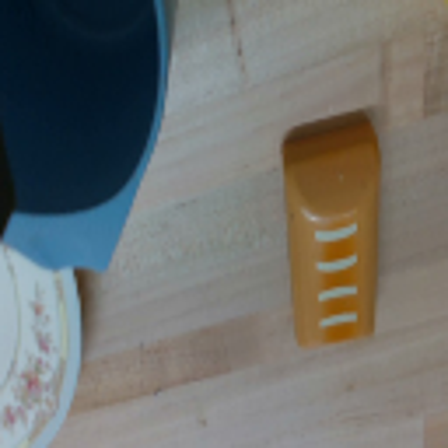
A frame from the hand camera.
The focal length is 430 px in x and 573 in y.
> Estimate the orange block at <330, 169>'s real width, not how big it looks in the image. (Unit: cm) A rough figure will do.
4 centimeters
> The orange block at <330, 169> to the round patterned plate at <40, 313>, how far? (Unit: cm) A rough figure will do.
17 centimeters
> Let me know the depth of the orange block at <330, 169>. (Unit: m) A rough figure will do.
0.21 meters
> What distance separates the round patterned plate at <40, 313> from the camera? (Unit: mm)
243 millimeters
